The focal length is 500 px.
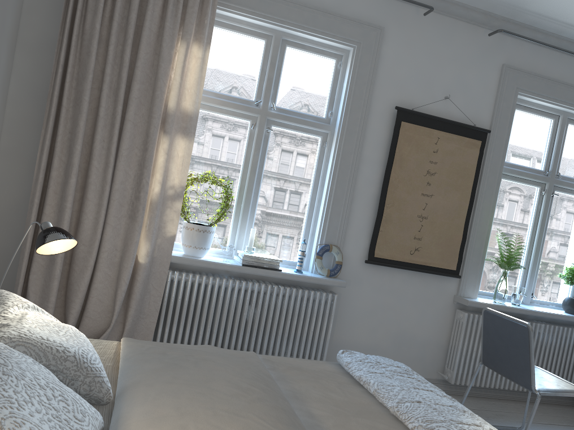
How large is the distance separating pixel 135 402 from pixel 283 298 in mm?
2118

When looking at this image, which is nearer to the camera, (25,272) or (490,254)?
(25,272)

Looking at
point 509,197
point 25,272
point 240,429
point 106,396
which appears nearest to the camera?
point 240,429

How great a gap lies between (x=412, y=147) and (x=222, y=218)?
56.9 inches

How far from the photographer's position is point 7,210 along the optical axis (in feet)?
9.87

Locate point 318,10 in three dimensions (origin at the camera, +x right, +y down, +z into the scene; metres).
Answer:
(0.21, -1.38, 3.39)

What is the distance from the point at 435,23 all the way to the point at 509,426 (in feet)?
9.27

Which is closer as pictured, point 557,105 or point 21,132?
point 21,132

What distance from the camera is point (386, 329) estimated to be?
3691 millimetres

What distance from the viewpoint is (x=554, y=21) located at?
358cm

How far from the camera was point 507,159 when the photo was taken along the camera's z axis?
400 cm

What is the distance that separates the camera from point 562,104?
3.93 meters

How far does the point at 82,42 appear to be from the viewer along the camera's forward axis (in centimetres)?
285

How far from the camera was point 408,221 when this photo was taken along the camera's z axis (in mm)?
3636

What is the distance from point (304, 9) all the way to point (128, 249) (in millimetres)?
1937

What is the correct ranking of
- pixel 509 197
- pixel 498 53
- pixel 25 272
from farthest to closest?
pixel 509 197 → pixel 498 53 → pixel 25 272

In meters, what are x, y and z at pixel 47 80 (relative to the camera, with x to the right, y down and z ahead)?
(-1.44, -0.81, 3.02)

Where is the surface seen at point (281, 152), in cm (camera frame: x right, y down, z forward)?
(-4, -44, 354)

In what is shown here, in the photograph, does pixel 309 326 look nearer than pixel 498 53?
Yes

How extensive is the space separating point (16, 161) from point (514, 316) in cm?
374

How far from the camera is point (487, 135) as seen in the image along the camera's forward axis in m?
3.75

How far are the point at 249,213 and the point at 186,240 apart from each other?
1.61 feet

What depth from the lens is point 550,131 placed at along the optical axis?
4.07 meters
